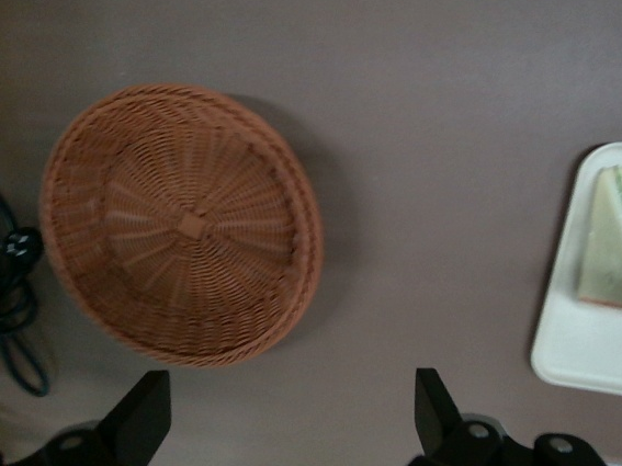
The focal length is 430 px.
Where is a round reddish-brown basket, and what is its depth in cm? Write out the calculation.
Pixel: (181, 224)
Edge pixels: (68, 129), (299, 318)
Size in the image = sqrt((299 - 68)**2 + (318 - 129)**2) = 298 px
Real size ~ 27.3 cm
Distance from the camera = focal length * real size / size in the image = 430 * 27.3 / 298 = 39.4 cm
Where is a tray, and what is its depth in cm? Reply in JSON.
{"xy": [594, 348], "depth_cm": 41.8}
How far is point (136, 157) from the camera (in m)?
0.42
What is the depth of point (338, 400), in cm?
46.2
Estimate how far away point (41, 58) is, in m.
0.42
